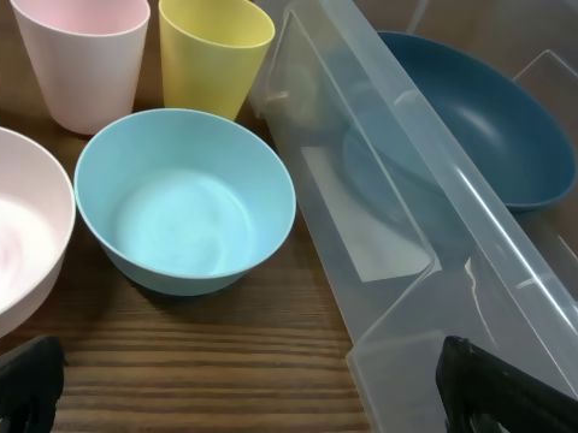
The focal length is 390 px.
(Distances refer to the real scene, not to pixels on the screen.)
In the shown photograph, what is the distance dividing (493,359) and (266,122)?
275 mm

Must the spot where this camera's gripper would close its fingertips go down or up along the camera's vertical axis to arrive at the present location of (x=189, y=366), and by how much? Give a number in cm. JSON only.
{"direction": "down", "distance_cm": 4.3}

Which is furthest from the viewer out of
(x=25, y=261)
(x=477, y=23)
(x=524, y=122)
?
(x=477, y=23)

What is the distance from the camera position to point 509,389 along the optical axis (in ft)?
0.243

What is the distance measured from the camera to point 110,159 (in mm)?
220

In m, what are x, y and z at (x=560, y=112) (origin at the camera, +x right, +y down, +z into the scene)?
(0.246, -0.095, 0.378)

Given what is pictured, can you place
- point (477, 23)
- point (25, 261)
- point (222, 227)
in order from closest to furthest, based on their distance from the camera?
point (25, 261) → point (222, 227) → point (477, 23)

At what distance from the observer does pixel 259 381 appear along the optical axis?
204mm

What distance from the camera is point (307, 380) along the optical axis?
8.41 inches

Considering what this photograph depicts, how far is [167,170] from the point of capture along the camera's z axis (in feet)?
0.854

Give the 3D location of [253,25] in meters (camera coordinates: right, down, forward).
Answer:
(-0.025, -0.134, 0.272)

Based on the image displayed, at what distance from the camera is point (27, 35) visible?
206mm

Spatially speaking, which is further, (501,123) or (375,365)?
(501,123)

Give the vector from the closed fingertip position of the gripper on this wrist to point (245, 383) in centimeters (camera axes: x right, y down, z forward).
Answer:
(-1.3, 5.3, 10.7)

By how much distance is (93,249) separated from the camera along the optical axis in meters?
0.216

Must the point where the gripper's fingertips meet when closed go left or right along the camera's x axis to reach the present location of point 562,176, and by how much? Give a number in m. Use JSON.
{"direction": "right", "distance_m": 0.213}

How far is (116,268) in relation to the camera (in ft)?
0.702

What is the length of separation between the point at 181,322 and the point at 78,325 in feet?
0.171

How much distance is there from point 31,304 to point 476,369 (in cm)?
18.0

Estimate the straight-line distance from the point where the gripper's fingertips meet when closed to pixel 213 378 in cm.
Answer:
11.8

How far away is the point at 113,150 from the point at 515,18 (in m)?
0.402

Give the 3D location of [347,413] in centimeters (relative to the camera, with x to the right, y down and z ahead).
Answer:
(3.1, 10.5, 21.0)

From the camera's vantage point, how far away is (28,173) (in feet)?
0.654

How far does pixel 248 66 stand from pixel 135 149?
0.091 m

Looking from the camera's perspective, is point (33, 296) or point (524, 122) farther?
point (524, 122)

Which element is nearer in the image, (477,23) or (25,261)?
(25,261)

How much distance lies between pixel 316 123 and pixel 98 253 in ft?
0.503
